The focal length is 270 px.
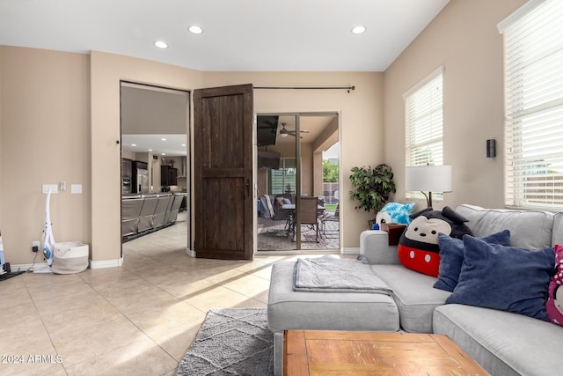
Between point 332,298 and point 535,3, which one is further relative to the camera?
point 535,3

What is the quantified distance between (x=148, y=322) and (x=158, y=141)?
821 centimetres

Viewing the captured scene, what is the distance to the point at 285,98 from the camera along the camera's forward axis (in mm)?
4418

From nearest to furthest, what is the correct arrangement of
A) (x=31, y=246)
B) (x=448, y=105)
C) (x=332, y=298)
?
(x=332, y=298), (x=448, y=105), (x=31, y=246)

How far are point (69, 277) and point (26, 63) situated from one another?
2.91 meters

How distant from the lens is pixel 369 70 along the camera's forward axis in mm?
4391

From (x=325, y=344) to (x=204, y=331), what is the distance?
4.30 feet

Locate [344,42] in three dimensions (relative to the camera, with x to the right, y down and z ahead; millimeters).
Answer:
(824, -1902, 3566)

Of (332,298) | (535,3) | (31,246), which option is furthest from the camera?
(31,246)

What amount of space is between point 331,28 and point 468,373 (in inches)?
136

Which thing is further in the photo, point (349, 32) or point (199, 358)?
point (349, 32)

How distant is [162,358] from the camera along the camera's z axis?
176 centimetres

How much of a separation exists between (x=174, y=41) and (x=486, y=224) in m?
3.88

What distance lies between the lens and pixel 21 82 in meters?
3.64

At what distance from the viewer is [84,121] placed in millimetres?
3828

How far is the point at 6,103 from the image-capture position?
11.8ft

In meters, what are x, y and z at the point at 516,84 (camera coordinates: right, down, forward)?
(1.81, -0.80, 2.09)

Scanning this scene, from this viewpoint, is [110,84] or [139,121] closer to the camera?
[110,84]

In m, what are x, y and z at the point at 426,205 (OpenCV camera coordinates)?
(1.74, 0.21, 3.27)

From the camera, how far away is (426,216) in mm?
2131

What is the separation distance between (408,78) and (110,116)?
4.13 m

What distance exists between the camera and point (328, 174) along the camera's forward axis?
4664 mm

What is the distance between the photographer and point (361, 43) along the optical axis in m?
3.59
